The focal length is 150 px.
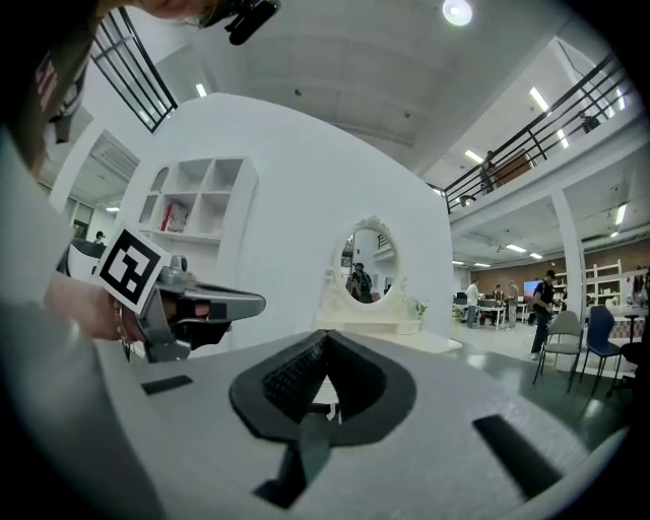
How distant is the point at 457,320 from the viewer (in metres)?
5.229

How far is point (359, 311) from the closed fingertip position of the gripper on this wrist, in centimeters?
102.2

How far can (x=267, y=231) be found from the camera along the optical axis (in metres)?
1.114

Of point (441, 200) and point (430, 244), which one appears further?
point (441, 200)

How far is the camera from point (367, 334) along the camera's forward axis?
940 millimetres

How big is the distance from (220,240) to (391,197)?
54.18 inches

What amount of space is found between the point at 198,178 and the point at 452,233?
4.866 meters

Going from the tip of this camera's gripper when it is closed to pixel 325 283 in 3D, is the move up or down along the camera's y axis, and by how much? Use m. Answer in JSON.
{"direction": "down", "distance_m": 0.153}

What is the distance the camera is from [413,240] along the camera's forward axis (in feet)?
3.983

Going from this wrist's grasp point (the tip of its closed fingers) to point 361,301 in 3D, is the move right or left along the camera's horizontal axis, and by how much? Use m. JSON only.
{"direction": "right", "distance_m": 0.250}

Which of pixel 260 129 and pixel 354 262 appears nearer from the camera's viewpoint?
pixel 354 262

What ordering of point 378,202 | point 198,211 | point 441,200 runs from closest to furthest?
point 198,211
point 378,202
point 441,200

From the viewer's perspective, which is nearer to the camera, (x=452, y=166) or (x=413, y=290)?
(x=413, y=290)

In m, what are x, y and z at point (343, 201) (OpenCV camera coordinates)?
(0.128, -0.438, 1.210)

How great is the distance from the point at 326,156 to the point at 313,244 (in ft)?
2.819

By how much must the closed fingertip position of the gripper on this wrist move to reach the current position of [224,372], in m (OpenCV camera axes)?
(-0.040, 0.000, -0.056)

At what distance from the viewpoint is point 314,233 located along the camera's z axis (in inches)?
44.87

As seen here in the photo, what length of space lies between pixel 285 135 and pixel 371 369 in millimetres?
1830

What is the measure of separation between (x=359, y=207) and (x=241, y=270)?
3.424ft

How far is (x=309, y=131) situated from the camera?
1.337 metres

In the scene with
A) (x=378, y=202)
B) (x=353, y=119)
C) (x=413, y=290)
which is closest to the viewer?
(x=413, y=290)

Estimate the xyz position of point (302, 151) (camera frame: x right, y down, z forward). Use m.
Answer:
(-0.246, -0.974, 1.272)

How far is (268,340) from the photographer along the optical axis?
969mm

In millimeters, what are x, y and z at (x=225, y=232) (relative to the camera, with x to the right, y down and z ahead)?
(-641, -144, 849)

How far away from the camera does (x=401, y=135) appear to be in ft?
13.199

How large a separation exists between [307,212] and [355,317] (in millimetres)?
858

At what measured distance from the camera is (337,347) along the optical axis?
0.293 feet
